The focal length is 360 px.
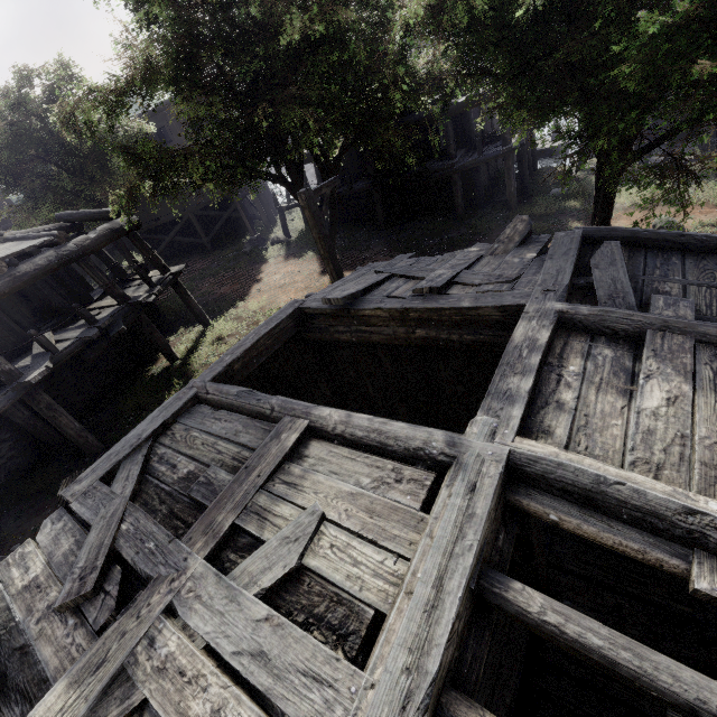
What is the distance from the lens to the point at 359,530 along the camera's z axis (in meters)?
3.02

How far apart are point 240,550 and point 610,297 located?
4.99m

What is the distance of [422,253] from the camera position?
16.0 m

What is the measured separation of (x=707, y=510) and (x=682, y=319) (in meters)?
2.17

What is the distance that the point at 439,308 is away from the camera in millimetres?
5281

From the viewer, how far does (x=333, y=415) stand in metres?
4.07

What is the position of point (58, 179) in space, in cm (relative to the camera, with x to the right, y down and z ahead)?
(-1631, -973, 1952)

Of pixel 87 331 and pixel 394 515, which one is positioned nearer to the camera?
pixel 394 515

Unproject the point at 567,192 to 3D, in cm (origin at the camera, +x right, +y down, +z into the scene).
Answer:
(984, -784, 1689)

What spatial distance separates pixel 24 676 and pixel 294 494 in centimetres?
257

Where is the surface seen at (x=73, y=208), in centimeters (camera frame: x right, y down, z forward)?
(-1656, -869, 2083)

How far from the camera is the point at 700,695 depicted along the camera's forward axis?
1994 mm

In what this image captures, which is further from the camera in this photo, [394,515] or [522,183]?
[522,183]

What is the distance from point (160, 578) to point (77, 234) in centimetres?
1565

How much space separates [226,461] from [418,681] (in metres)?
2.99

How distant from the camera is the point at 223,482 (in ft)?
12.6

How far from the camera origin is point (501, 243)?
6977mm

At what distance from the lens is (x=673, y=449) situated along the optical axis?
2965mm

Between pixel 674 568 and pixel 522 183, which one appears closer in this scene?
pixel 674 568

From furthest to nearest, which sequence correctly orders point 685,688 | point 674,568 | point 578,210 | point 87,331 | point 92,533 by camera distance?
1. point 578,210
2. point 87,331
3. point 92,533
4. point 674,568
5. point 685,688

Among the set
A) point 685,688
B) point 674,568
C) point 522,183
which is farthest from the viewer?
point 522,183

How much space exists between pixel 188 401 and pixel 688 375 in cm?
614

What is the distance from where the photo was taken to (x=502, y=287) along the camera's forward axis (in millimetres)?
5102
